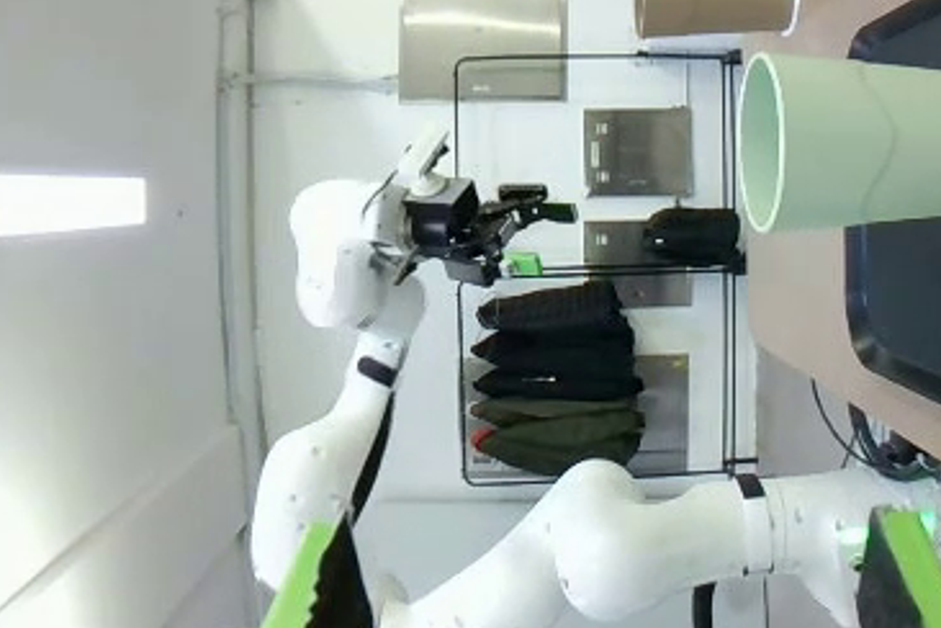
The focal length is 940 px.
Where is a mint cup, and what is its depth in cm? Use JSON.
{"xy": [849, 142], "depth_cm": 39.7}
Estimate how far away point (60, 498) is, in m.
2.55
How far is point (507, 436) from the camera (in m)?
3.84
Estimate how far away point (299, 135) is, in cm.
450.0
